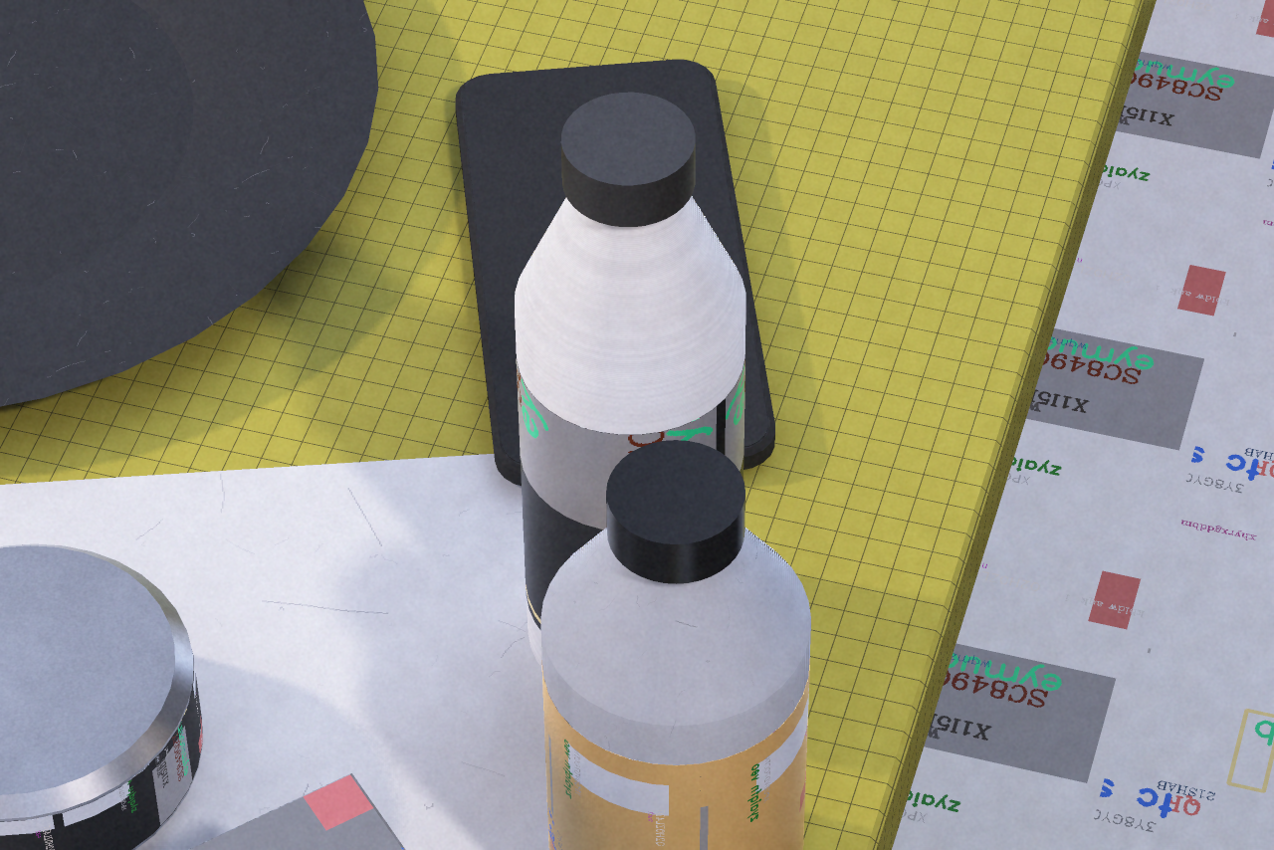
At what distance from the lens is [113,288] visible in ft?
3.723

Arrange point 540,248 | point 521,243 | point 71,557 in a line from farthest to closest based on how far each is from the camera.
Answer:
point 521,243, point 71,557, point 540,248

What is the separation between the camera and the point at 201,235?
1.147 metres

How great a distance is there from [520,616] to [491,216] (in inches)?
5.35

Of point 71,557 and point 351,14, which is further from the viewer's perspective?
point 351,14

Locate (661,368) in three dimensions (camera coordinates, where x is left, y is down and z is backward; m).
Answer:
(-0.006, -0.013, -0.960)

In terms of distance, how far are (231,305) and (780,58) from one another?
18.8 cm

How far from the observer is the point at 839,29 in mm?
1217

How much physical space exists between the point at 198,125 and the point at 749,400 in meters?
0.188

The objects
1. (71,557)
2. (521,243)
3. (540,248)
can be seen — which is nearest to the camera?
(540,248)

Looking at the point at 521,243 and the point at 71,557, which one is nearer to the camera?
the point at 71,557

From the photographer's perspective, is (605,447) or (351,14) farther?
(351,14)

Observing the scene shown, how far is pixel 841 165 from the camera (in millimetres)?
1179

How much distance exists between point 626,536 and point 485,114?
0.301m

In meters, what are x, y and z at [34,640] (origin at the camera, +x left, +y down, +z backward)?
(0.145, 0.052, -1.019)

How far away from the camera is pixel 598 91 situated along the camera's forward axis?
1187mm

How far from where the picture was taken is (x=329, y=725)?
104.6 cm

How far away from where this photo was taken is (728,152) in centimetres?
117.2

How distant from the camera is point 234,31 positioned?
1.205 metres

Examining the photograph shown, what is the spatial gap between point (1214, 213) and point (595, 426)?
152.5 centimetres

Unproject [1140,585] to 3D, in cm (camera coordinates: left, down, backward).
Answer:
(-27.0, 8.6, -226.4)

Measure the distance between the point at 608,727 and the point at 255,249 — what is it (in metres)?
0.258

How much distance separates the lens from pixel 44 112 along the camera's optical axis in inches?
46.85
